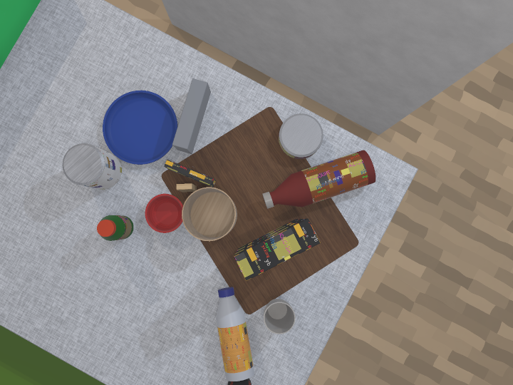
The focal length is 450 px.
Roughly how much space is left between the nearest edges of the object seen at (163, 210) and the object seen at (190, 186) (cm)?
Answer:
roughly 1.4 cm
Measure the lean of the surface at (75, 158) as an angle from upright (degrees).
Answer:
roughly 90 degrees
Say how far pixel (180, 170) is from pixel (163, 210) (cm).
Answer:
roughly 9.6 cm
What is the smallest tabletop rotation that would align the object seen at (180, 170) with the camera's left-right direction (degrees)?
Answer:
roughly 22 degrees
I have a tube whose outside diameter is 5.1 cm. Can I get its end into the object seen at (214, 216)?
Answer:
yes
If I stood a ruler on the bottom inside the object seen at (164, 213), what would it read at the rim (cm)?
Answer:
roughly 2.5 cm
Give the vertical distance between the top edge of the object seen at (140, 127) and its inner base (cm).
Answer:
roughly 1.2 cm
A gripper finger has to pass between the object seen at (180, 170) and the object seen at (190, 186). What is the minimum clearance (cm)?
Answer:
roughly 1.0 cm
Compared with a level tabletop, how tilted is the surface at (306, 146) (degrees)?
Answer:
roughly 0 degrees
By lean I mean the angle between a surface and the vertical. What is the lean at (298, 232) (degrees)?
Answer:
roughly 90 degrees
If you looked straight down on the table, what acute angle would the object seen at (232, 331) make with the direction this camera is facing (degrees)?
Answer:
roughly 12 degrees
